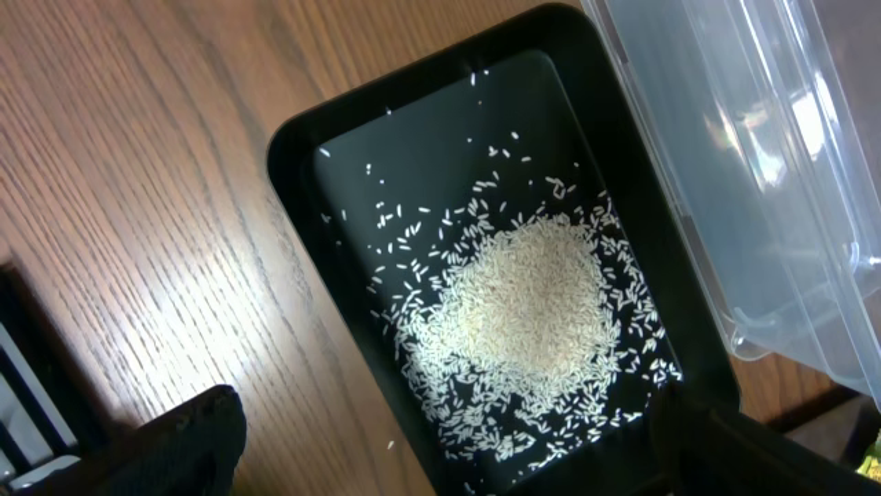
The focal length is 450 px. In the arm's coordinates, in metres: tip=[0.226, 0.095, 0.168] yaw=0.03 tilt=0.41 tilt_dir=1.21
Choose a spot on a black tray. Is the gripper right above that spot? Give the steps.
Black tray: pixel (545, 95)
Spot straight below the gripper: (394, 284)
Error right in the image ≈ 0.090 m
Error up in the image ≈ 0.113 m
Image right, in the arm's axes = (cos(yaw), sin(yaw)) = (cos(0.03), sin(0.03)) = (1.000, 0.030)
Image up, in the arm's axes = (-sin(yaw), cos(yaw)) = (-0.030, 1.000)
Move = error right × image right + error up × image up = 0.090 × (1.000, 0.030) + 0.113 × (-0.030, 1.000) = (0.087, 0.116) m
New position = tip + move = (0.226, 0.095) + (0.087, 0.116) = (0.313, 0.211) m
Distance to move = √(0.087² + 0.116²) = 0.145 m
Lined up (within 0.02 m)? 0.145 ≥ 0.02, so no
